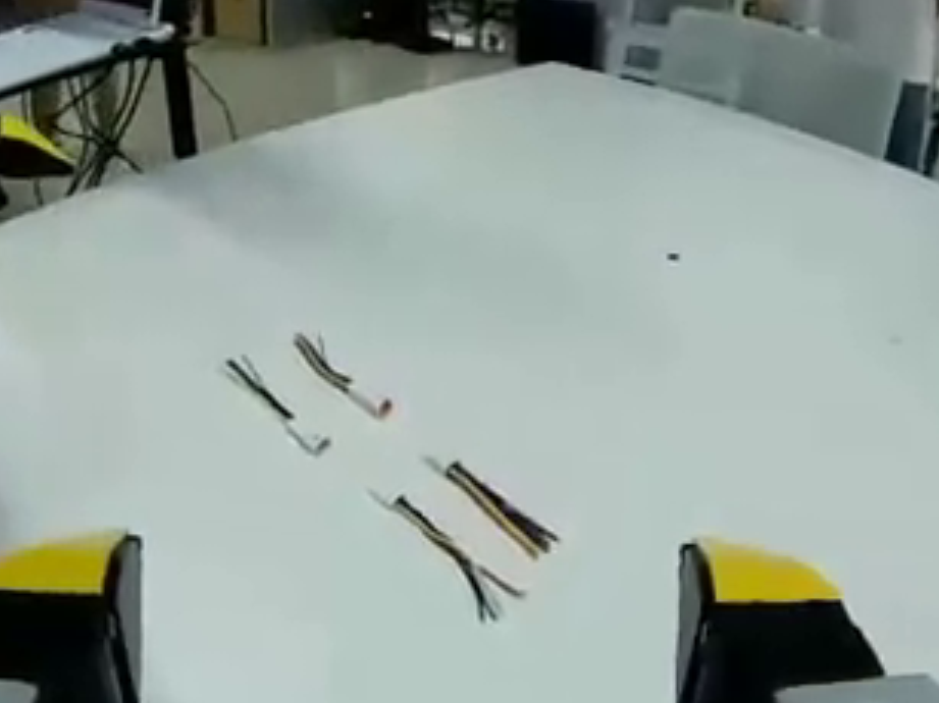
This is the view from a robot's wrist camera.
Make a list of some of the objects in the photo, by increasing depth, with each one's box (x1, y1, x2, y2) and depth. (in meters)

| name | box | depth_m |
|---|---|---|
| small wire bundle | [428, 458, 560, 559] | 0.282 |
| white office chair | [740, 18, 902, 159] | 0.872 |

